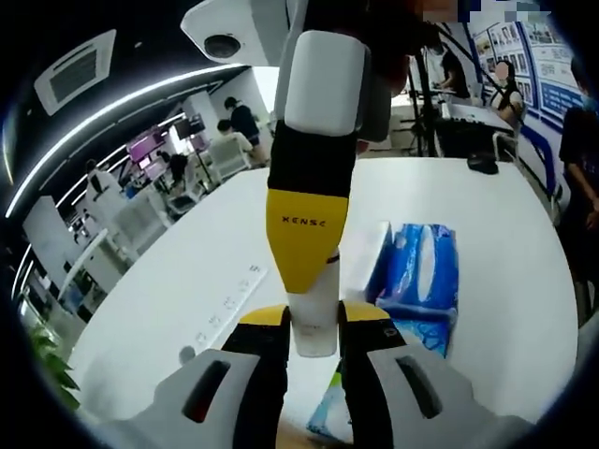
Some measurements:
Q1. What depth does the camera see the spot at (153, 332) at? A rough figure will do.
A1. 28 cm

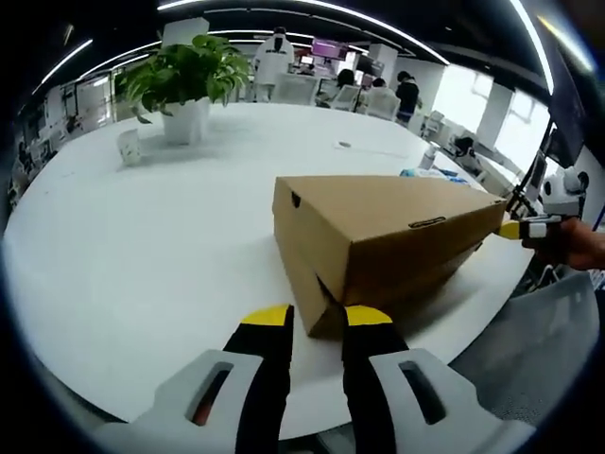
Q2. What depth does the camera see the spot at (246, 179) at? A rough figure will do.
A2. 36 cm

